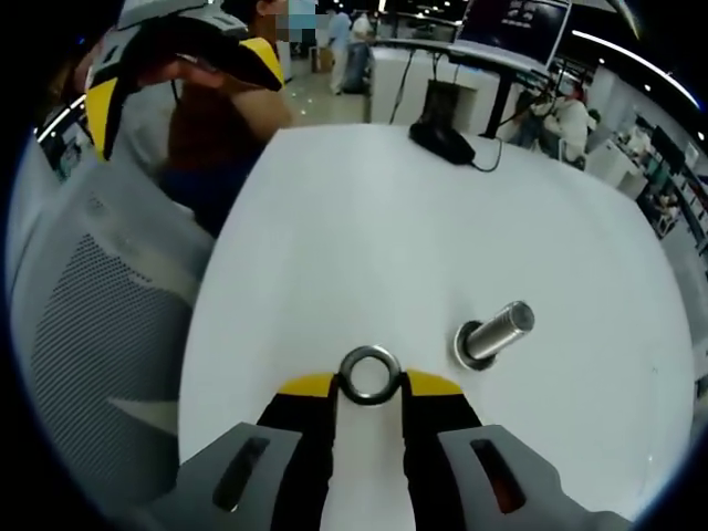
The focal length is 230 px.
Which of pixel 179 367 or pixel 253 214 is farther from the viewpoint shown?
pixel 253 214

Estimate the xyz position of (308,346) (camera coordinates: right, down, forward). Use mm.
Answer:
(-38, 54, 156)

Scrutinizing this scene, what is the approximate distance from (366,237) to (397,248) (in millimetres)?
30

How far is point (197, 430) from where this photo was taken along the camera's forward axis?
0.111 m

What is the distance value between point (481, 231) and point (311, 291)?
176mm

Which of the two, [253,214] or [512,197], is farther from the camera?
[512,197]

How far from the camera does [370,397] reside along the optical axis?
0.123 m

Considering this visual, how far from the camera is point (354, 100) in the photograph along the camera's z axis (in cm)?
263.2

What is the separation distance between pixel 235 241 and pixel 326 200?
0.103 meters

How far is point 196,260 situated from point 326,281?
14.2cm

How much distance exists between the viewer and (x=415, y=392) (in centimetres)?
8.3

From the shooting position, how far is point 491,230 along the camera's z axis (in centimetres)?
21.9

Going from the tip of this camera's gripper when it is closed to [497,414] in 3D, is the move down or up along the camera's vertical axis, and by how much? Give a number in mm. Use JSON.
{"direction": "down", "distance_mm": 42}

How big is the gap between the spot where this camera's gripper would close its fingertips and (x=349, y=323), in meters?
0.049

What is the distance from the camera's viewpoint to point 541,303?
0.569 ft

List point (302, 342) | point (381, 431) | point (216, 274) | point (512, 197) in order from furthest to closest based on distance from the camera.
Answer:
1. point (512, 197)
2. point (216, 274)
3. point (302, 342)
4. point (381, 431)

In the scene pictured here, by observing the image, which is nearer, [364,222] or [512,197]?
[364,222]

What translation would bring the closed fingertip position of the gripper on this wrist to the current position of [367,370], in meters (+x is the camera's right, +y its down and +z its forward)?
(-0.001, 0.005, 0.022)

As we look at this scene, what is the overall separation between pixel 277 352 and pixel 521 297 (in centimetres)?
20.9

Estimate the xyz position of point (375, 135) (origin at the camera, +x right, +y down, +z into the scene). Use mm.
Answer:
(20, -212, 325)

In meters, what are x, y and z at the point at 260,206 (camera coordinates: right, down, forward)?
(-0.112, -0.070, 0.233)

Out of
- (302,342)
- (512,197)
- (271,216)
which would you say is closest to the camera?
(302,342)

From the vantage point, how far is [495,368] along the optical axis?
145mm

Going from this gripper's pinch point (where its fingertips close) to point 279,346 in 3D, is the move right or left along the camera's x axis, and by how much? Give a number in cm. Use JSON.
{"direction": "left", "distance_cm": 6.4}

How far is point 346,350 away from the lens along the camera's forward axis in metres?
0.155

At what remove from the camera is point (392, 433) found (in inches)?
4.88

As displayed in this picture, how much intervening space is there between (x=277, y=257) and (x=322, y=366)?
102 millimetres
